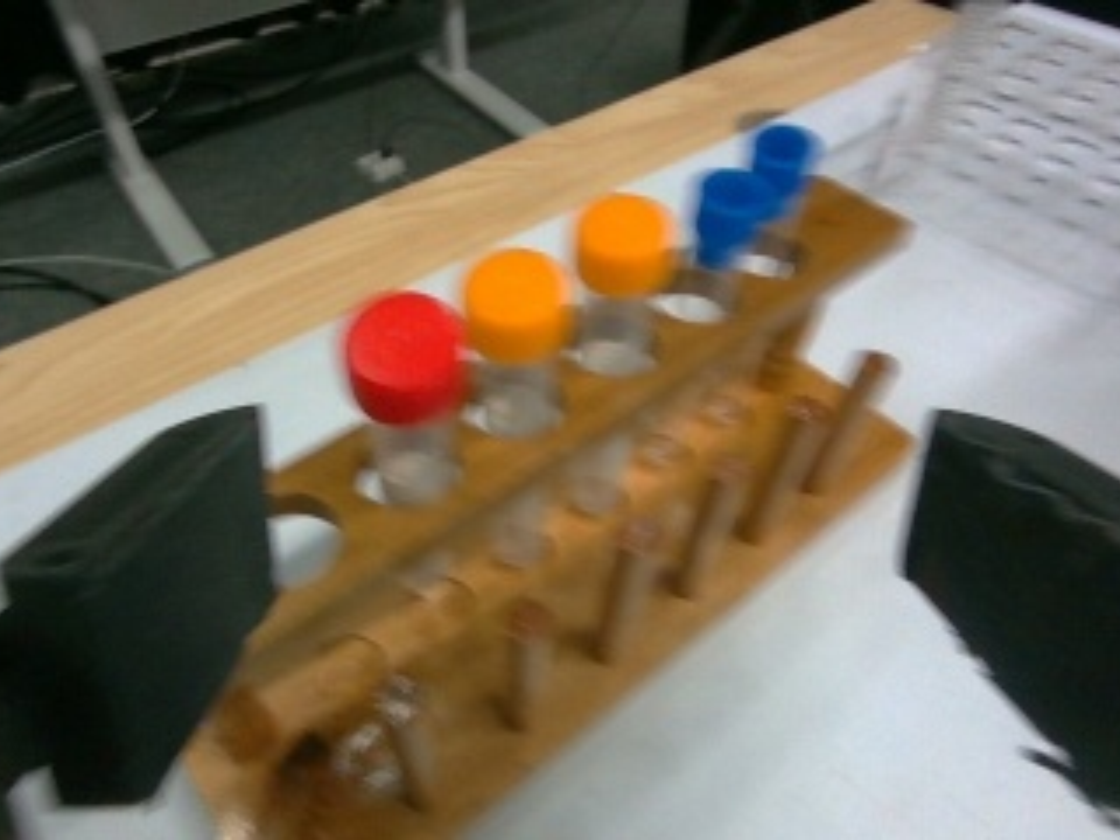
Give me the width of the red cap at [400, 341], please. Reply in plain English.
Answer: Around 1.8 cm across.
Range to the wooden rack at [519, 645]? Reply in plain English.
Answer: Estimated at 16.0 cm.
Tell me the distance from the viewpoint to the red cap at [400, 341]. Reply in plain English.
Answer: 12.5 cm from the camera.
